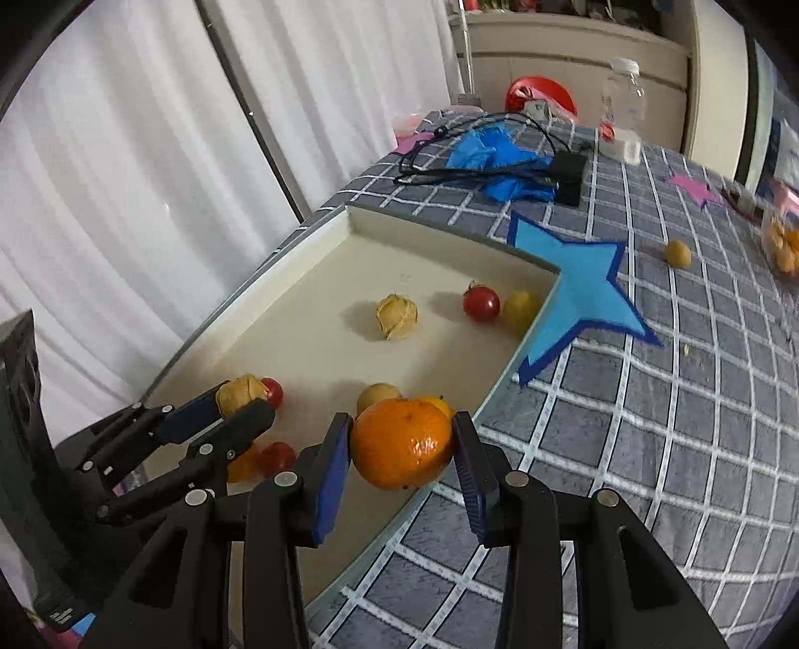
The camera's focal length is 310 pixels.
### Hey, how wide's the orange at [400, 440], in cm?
3.6 centimeters.

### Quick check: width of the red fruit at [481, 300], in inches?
0.9 inches.

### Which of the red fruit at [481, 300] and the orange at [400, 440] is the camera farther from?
The red fruit.

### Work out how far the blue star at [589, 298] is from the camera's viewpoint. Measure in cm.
19.0 centimeters.

